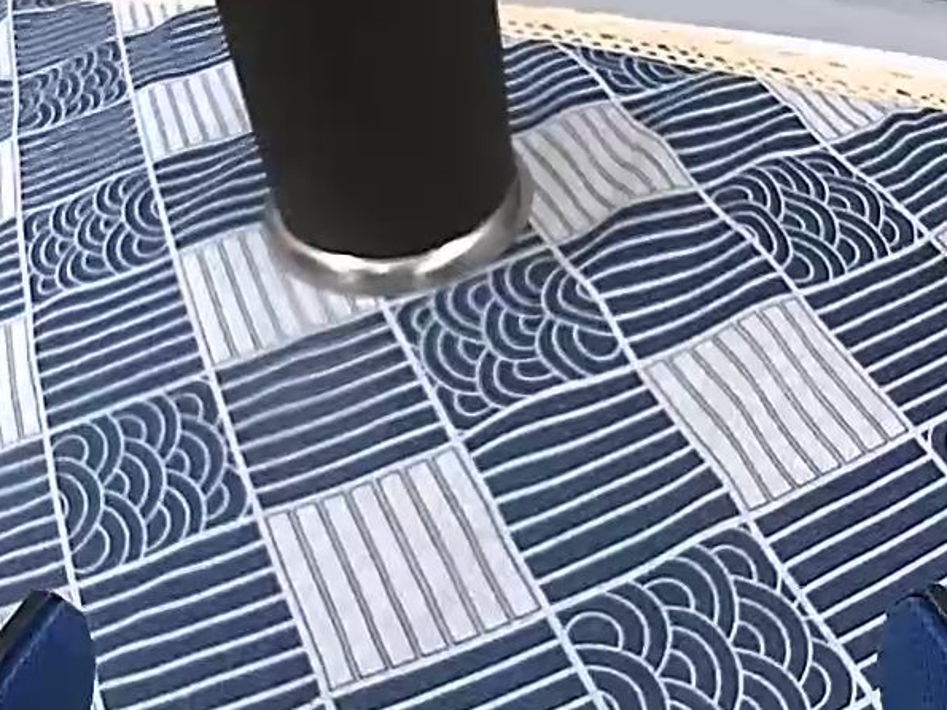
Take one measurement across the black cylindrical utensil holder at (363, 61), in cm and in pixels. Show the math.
Actual span ≈ 10.1 cm
Edges: (239, 88), (498, 16)
Span in the image = √((498 - 239)² + (88 - 16)²) = 269 px
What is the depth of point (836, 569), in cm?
29.7
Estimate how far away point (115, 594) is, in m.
0.317
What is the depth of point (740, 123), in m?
0.452
